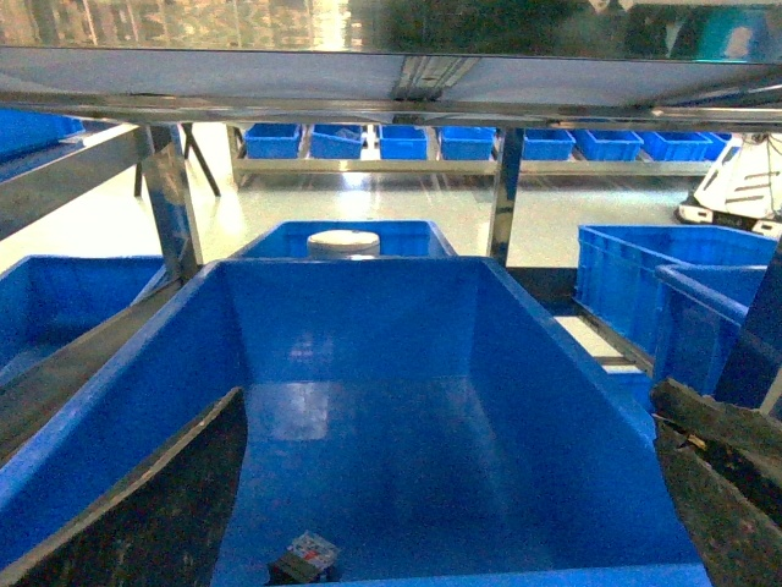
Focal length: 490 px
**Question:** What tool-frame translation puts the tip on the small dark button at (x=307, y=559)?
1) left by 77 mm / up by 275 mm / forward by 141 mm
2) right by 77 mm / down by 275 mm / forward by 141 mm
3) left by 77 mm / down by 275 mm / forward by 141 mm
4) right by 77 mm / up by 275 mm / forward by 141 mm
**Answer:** 3) left by 77 mm / down by 275 mm / forward by 141 mm

